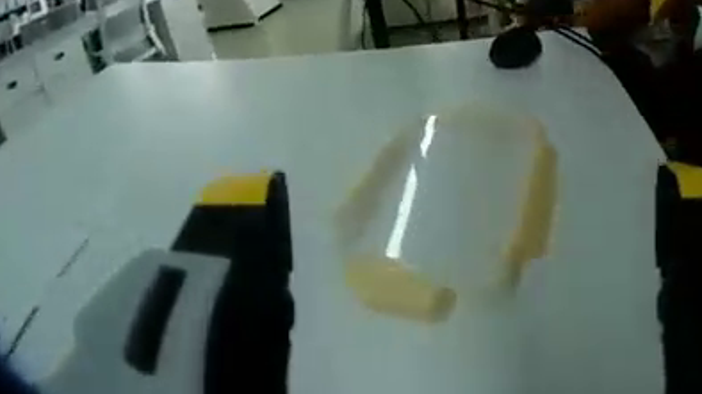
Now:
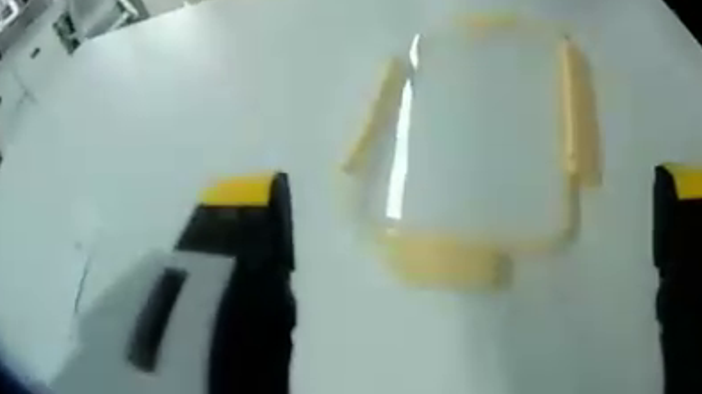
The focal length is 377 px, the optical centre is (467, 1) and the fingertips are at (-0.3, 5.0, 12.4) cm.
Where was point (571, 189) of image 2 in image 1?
[514, 259]
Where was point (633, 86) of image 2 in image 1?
[592, 183]
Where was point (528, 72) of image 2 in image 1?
[505, 162]
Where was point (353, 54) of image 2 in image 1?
[358, 128]
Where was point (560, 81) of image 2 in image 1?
[530, 172]
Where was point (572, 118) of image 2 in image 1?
[530, 202]
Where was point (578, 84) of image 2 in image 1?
[543, 176]
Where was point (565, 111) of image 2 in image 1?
[526, 196]
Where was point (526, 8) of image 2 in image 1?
[518, 109]
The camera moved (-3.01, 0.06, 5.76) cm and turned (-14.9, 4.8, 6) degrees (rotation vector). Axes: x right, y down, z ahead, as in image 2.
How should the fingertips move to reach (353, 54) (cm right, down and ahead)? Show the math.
Same point in image 1: (358, 128)
Lens distortion: too large to triangulate
Estimated depth ≈ 34.9 cm
Right of the camera ≈ -11.0 cm
Down from the camera ≈ 5.1 cm
Offset = (right, down, depth) − fingertips = (-11.0, 5.1, 34.9) − (-0.3, 5.0, 12.4) = (-10.7, 0.1, 22.5) cm
Between the fingers? no
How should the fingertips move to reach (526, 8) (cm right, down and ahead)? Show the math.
Same point in image 1: (518, 109)
Lens distortion: too large to triangulate
Estimated depth ≈ 35.8 cm
Right of the camera = (x − centre x) × depth / focal length = (526 − 467) × 35.8 / 377 = 5.6 cm
Down from the camera = (y − centre y) × depth / focal length = (8 − 1) × 35.8 / 377 = 0.7 cm
Offset = (right, down, depth) − fingertips = (5.6, 0.7, 35.8) − (-0.3, 5.0, 12.4) = (5.9, -4.3, 23.4) cm
Between the fingers? no
